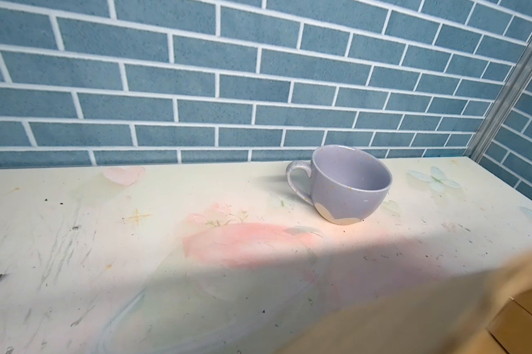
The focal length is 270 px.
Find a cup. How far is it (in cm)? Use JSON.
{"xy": [344, 194], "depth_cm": 35.6}
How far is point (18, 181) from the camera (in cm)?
34.6
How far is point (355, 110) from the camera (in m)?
0.566
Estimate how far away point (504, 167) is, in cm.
74.0
